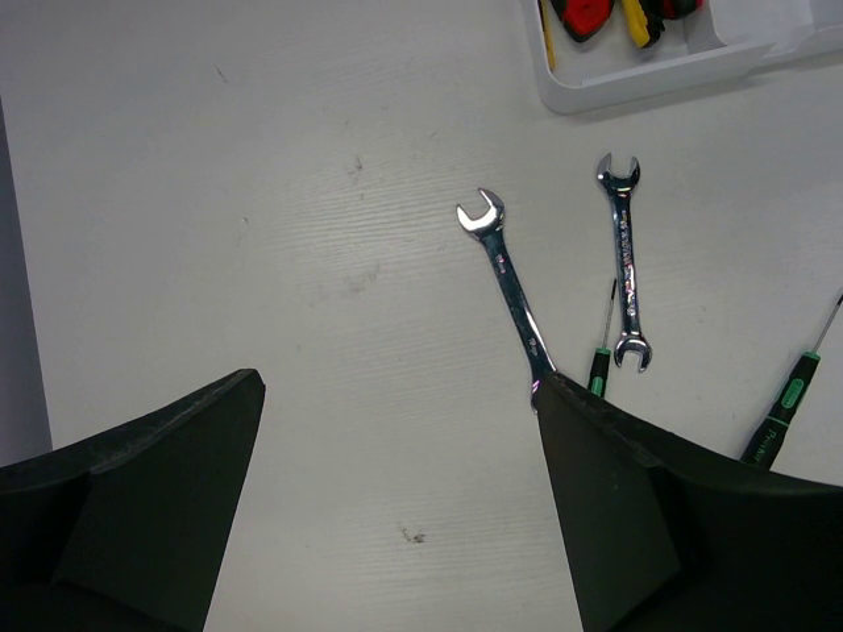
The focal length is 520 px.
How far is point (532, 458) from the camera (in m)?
0.359
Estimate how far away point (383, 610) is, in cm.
37.2
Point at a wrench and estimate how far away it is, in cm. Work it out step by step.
Location: (619, 187)
Edge pixels: (618, 176), (630, 351)
Span in pixels = sqrt((630 - 618)^2 + (351 - 176)^2) = 175 px
Real span: about 12.0 cm
Depth = focal length * real span / span in pixels = 520 * 12.0 / 175 = 35.7 cm
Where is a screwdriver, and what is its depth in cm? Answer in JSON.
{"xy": [768, 440], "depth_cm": 33.1}
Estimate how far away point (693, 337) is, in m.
0.346
